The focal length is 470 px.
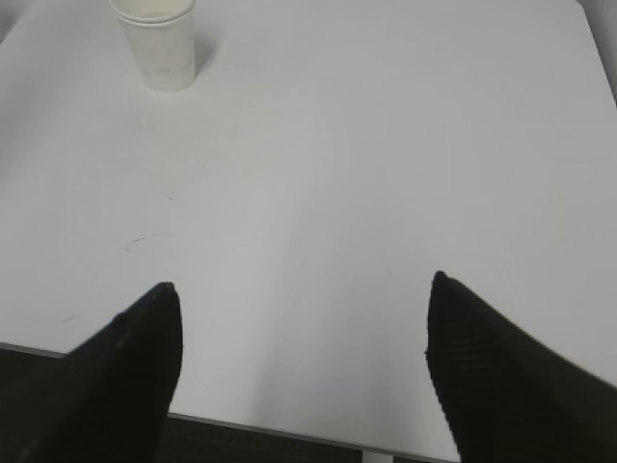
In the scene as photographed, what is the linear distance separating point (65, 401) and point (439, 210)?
387mm

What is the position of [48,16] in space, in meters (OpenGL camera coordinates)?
(-0.290, 0.218, -0.527)

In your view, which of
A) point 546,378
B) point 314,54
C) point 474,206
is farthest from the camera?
point 314,54

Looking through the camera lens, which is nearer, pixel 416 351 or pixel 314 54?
pixel 416 351

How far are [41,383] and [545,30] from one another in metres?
0.70

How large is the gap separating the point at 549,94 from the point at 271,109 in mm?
320

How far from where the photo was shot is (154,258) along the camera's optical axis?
36.7cm

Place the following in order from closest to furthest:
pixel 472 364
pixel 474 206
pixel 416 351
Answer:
pixel 472 364 → pixel 416 351 → pixel 474 206

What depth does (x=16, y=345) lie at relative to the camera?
0.32m

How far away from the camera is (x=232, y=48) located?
1.740 feet

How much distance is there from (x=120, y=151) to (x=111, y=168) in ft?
0.07

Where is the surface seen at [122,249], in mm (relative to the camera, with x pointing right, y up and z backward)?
(-146, -27, -369)

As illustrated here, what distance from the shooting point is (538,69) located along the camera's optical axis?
56.8cm

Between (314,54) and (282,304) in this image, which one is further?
(314,54)

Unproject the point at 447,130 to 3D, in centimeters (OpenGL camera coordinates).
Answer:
(14.1, 8.6, -48.9)

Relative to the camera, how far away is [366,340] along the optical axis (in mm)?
347

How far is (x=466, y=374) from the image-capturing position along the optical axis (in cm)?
10.0

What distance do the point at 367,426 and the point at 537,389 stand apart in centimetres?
26.3

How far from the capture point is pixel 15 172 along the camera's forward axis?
15.77 inches

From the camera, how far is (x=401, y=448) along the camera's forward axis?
30.8 centimetres

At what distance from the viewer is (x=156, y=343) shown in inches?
4.04

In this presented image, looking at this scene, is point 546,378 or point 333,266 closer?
point 546,378

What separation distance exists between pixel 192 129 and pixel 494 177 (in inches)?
11.51
